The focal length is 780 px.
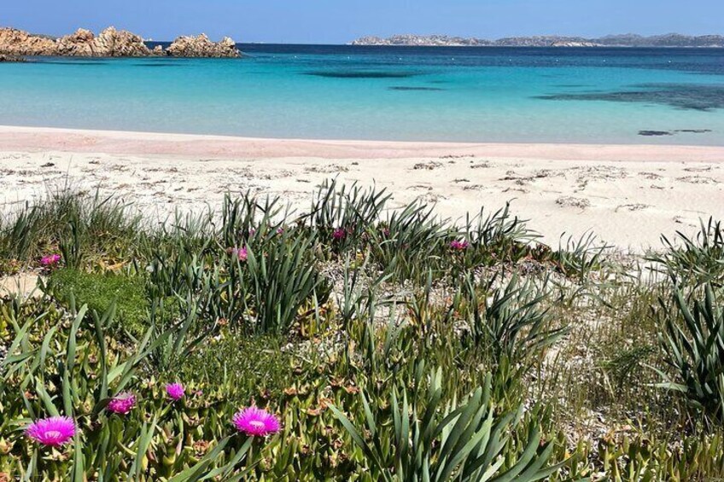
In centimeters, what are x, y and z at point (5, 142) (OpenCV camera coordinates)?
(-580, -160, 1277)

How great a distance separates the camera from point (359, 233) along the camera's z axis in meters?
4.91

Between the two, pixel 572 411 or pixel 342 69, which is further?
pixel 342 69

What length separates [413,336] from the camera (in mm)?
3520

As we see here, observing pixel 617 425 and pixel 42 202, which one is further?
pixel 42 202

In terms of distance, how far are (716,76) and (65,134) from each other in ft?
122

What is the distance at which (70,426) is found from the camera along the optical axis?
81.7 inches

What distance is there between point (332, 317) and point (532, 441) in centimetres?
189

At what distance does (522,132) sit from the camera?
1750cm

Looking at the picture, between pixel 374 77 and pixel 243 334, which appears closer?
pixel 243 334

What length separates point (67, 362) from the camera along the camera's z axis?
2346mm

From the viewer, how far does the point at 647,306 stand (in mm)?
4027

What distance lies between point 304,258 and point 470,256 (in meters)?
1.15

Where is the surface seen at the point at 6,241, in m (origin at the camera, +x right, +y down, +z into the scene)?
(-2.06, 0.00, 4.54)

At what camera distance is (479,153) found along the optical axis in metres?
12.8

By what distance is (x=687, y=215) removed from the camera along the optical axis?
7.55 m

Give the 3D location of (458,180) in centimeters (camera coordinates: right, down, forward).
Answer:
(116, -73, 945)

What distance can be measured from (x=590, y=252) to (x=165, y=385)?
4272 millimetres

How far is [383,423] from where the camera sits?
2469 mm

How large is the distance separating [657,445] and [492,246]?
261 cm

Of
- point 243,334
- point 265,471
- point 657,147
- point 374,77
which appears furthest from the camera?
point 374,77

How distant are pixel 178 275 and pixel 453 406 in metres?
1.64

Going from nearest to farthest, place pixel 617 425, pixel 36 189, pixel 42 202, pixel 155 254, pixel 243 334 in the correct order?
pixel 617 425, pixel 243 334, pixel 155 254, pixel 42 202, pixel 36 189
